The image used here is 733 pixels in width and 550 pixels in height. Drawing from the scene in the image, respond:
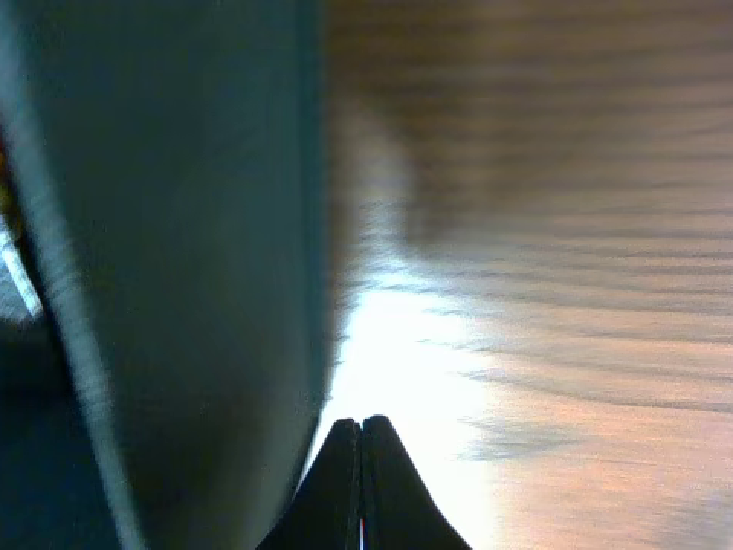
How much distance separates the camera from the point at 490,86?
0.338ft

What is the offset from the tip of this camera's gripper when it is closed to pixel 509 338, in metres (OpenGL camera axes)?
(0.039, 0.018, -0.032)

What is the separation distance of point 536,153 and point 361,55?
4.3 centimetres

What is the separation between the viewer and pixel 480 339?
0.128 m

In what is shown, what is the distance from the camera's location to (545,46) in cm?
9.9

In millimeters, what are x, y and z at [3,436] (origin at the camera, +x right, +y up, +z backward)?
(-107, -48, -142)

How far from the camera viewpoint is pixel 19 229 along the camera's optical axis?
12.3 cm

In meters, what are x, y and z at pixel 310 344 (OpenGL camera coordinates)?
(-0.015, -0.019, -0.134)

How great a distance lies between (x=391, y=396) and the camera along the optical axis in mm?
139

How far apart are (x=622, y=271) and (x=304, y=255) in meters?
0.075

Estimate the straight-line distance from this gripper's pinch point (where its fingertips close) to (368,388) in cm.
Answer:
4.5

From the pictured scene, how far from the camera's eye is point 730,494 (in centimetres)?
13.7

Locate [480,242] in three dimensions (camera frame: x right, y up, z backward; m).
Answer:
(0.027, 0.008, -0.117)

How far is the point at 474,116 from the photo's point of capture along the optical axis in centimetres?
10.6

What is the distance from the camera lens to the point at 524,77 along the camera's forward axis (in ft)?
0.333

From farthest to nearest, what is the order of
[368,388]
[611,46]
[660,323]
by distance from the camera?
1. [368,388]
2. [660,323]
3. [611,46]

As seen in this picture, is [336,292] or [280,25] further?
[336,292]

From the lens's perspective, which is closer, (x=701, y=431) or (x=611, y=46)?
(x=611, y=46)

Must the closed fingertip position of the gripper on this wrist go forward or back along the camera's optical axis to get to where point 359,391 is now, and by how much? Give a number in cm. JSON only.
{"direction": "forward", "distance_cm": 4.6}

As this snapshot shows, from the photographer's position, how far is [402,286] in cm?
12.5

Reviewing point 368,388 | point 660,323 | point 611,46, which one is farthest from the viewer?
point 368,388

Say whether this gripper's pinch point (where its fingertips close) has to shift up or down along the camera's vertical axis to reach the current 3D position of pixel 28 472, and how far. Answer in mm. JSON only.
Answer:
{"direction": "down", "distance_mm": 21}

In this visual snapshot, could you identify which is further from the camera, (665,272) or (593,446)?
(593,446)

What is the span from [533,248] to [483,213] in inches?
0.57

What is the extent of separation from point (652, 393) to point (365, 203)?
0.287 feet

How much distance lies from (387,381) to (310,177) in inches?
2.34

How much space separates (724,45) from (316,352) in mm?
112
